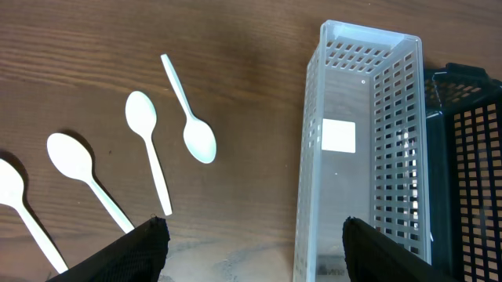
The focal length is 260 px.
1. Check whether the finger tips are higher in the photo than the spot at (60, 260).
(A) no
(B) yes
(B) yes
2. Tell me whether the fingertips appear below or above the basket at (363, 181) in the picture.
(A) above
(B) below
(B) below
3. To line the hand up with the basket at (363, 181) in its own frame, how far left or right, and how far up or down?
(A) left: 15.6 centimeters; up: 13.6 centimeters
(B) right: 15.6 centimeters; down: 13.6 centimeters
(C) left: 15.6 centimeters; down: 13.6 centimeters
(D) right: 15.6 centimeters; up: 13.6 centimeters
(B) right: 15.6 centimeters; down: 13.6 centimeters
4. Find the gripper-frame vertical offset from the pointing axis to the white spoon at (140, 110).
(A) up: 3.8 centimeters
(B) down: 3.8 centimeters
(B) down: 3.8 centimeters
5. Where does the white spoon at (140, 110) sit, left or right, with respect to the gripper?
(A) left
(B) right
(A) left
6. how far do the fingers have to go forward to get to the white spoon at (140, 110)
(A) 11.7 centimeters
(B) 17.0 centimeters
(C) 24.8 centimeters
(C) 24.8 centimeters
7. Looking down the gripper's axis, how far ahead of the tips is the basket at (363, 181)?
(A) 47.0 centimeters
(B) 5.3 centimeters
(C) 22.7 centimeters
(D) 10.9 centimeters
(C) 22.7 centimeters
